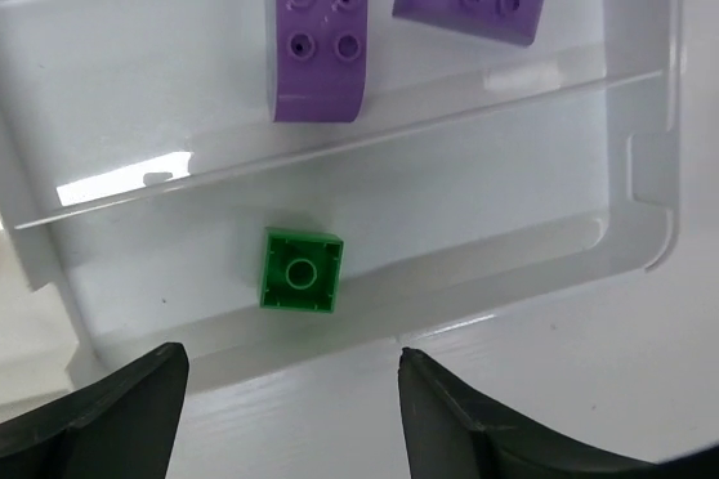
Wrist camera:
> Which side of the image, left or right, is nearer to the white tray at (504, 174)?
right
> From the viewpoint of someone standing in front of the camera but facing away from the lens, on which side, left or right, does the purple brick at (501, 13) sit relative to the green block at (303, 260)?
right
> Which of the image's two halves, left or right, should you print if you want the purple brick at (501, 13) out of the print?
left
